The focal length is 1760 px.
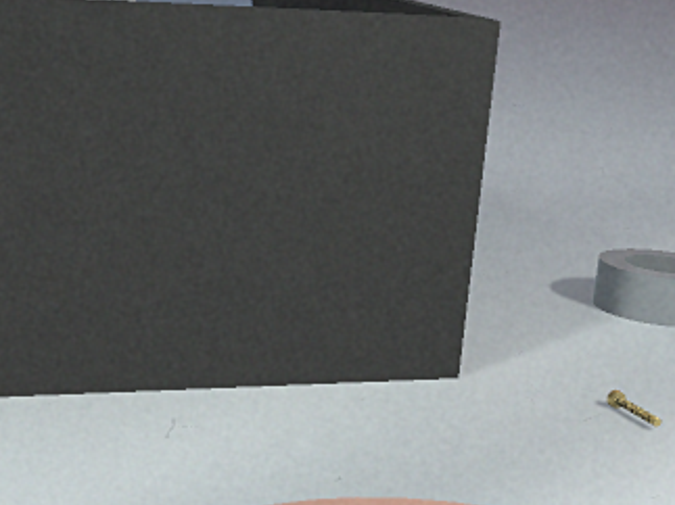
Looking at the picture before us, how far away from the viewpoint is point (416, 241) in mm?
574

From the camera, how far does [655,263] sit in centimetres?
73.0

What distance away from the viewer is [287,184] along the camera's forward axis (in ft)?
1.801

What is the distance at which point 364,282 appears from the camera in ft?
1.867

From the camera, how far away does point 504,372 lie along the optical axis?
23.85 inches

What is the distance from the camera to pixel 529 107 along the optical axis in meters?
1.300

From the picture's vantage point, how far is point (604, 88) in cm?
146.0

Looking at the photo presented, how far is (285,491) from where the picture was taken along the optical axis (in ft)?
1.547

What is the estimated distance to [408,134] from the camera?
0.563 m
